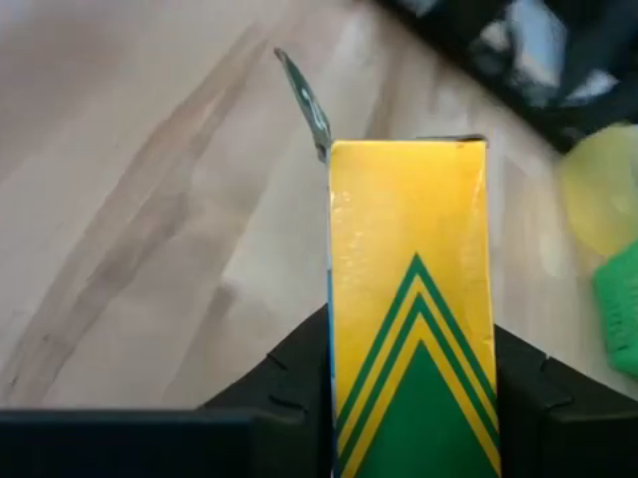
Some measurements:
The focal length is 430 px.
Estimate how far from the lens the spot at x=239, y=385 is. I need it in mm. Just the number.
66
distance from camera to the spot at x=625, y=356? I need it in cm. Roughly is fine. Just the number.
30
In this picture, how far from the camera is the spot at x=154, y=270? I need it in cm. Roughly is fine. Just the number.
18
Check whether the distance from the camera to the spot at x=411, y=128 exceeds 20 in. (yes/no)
No
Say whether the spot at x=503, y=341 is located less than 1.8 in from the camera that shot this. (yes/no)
No
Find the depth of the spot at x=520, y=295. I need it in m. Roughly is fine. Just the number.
0.30
